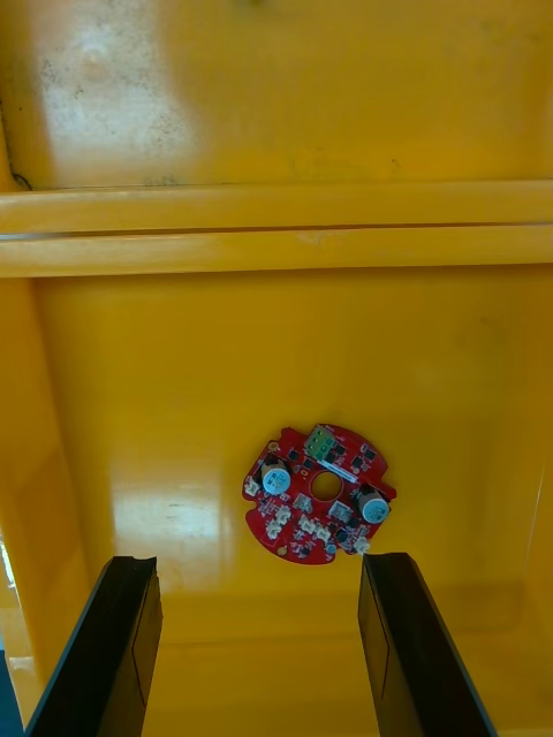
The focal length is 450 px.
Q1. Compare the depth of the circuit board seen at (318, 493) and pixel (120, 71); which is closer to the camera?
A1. Pixel (120, 71)

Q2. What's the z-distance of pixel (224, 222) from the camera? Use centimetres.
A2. 17.4 cm

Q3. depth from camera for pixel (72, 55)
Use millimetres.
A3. 210 mm

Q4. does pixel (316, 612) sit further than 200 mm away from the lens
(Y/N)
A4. Y

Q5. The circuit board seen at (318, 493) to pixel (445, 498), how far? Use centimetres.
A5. 8.4 cm

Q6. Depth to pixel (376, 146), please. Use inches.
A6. 8.9 in

